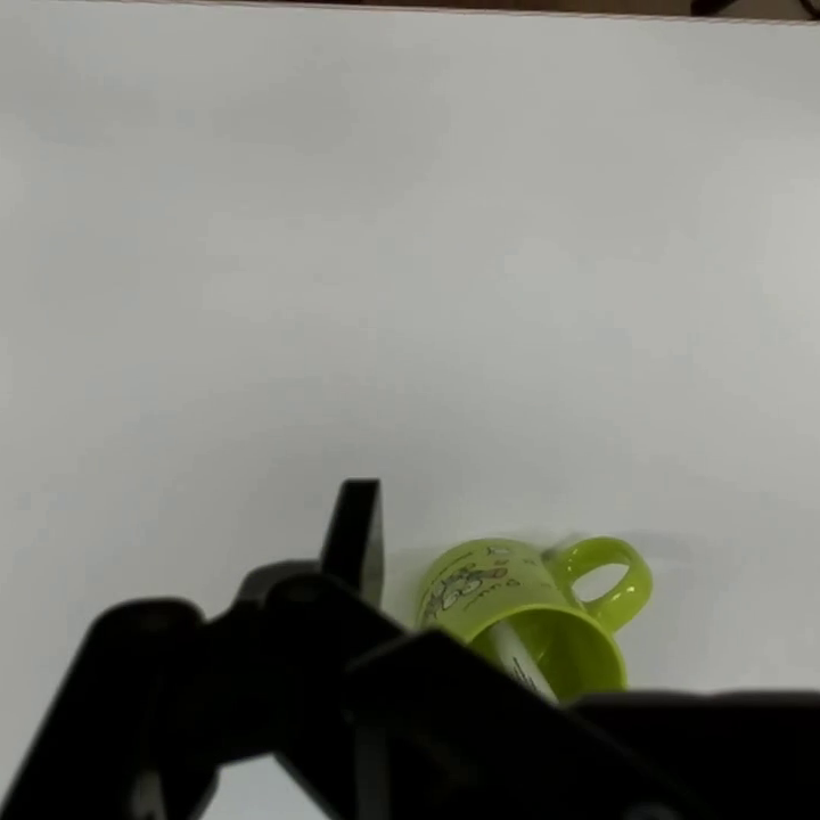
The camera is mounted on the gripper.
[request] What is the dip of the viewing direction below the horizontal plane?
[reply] 78 deg
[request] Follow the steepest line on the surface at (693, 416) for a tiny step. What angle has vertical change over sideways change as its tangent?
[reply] 0 deg
